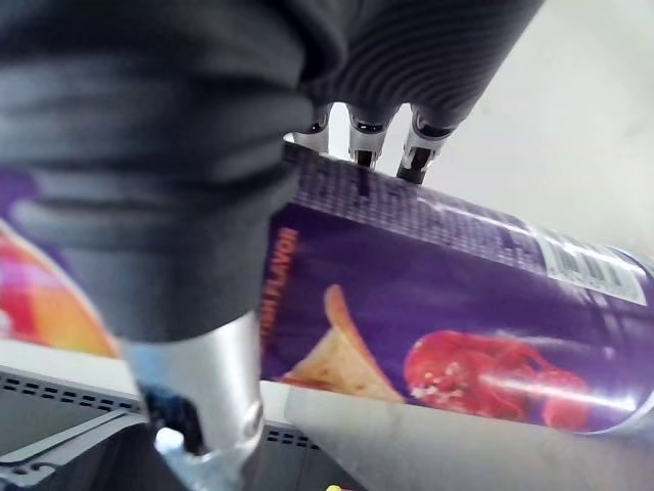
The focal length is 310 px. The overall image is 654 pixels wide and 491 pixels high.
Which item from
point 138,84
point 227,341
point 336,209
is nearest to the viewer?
point 138,84

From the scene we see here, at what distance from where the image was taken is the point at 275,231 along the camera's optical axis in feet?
0.272

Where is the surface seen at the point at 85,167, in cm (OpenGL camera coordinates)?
(-3.4, 1.3, -4.5)

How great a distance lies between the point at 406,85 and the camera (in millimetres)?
75

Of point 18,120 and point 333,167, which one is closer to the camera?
point 18,120

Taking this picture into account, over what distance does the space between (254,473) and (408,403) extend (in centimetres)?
4.9

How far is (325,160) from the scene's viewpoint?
102 millimetres

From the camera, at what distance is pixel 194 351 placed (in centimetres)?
6.0

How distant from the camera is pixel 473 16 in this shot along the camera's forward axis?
0.179ft

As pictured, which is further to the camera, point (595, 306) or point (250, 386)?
point (595, 306)

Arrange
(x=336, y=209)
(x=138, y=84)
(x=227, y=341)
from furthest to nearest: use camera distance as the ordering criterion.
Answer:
(x=336, y=209)
(x=227, y=341)
(x=138, y=84)

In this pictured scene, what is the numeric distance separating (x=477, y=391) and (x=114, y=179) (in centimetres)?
10.9

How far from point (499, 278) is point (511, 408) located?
1.70 inches

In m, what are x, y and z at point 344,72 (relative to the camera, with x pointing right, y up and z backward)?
(0.006, 0.042, -0.069)

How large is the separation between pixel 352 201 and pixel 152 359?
6.5 centimetres

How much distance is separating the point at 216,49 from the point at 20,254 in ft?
0.233

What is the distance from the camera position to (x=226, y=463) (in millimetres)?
74

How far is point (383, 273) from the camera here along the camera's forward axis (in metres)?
0.088

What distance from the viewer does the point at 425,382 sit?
9.5 cm

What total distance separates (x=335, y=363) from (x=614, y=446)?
0.483 feet

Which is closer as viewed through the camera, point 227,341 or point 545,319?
point 227,341

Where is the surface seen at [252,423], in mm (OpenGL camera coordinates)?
(-16, -40, -74)

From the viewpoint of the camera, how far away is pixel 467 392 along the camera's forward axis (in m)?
0.097
